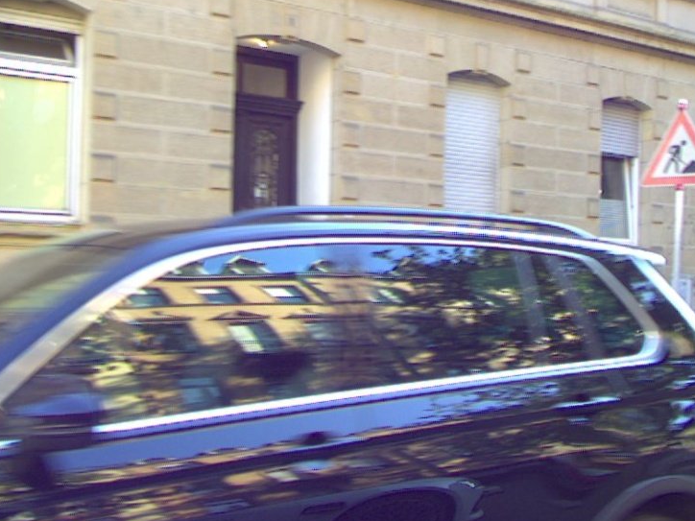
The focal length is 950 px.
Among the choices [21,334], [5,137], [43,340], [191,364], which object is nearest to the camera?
[21,334]

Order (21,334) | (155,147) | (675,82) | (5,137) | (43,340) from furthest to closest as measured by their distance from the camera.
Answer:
1. (675,82)
2. (155,147)
3. (5,137)
4. (43,340)
5. (21,334)

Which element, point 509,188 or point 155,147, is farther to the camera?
point 509,188

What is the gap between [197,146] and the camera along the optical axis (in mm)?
9798

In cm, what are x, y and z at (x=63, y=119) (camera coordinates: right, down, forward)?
(-284, -134, 920)

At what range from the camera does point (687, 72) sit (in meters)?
14.7

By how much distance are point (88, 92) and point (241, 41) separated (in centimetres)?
271

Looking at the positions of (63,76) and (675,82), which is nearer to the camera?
(63,76)

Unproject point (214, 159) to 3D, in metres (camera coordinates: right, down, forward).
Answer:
(-1.42, -1.03, 9.92)

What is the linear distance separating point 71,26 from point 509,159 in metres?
5.93

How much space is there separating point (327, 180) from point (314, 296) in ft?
27.6

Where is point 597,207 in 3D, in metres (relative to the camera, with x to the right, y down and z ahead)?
(3.61, -0.74, 14.13)

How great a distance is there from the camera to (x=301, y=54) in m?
11.5

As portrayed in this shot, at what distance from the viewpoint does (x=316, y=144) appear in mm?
11222

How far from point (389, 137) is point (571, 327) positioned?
8.34 metres

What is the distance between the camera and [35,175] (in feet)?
29.8

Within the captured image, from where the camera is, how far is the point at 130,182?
936cm

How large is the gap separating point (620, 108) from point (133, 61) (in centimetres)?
777

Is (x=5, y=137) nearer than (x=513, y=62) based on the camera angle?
Yes

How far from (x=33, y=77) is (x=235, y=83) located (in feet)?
9.41

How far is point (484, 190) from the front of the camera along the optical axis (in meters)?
12.5

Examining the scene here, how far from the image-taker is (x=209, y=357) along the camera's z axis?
3592 mm

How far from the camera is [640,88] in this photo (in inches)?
553
